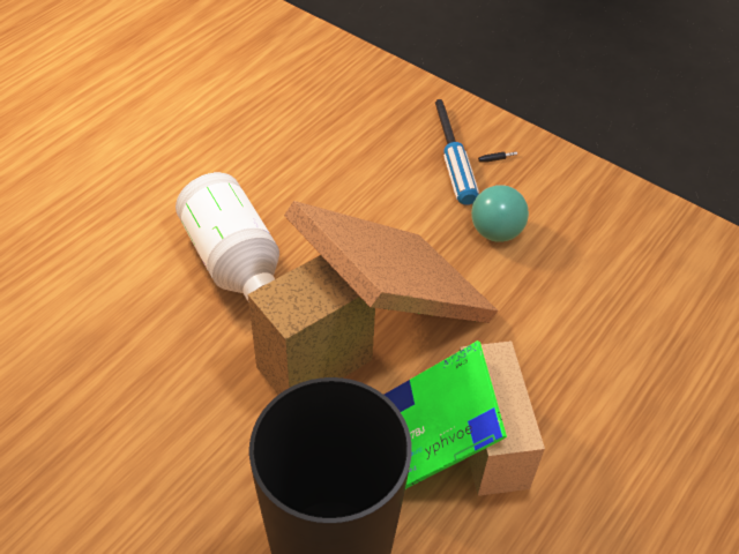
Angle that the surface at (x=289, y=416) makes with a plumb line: 2°
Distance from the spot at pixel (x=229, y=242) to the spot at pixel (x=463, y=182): 0.250 metres
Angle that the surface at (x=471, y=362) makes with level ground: 41°
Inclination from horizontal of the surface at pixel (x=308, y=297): 0°
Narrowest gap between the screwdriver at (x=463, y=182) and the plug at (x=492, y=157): 0.015 metres
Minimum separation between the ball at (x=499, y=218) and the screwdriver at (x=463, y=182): 0.014 metres
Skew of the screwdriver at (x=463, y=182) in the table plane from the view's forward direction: 11°
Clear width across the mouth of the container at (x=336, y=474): 0.092 metres
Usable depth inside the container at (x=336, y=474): 0.162 metres
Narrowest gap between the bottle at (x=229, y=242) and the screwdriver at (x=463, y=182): 0.194 metres
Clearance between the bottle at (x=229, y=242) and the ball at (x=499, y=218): 0.187 metres
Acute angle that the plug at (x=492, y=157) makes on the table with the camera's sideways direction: 15°
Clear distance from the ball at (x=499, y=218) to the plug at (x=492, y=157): 0.072 metres
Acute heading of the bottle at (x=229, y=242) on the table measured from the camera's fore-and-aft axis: 30°
